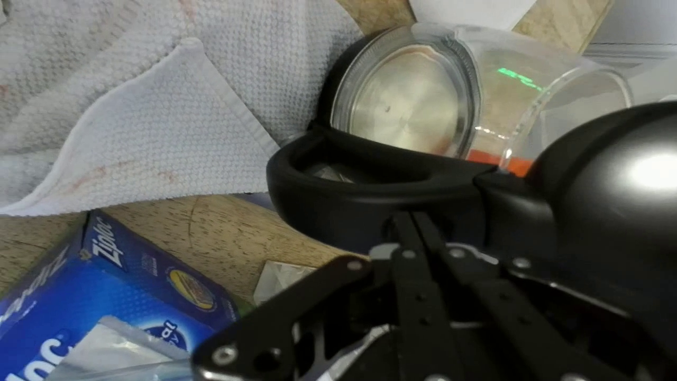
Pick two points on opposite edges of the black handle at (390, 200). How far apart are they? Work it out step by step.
True size ≈ 11.5 cm
Opposite edges: (267, 171), (484, 223)
Apparent size = √((484 − 267)² + (223 − 171)²) = 223 px
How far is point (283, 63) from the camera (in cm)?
26.9
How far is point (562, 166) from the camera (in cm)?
15.8
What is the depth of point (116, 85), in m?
0.216
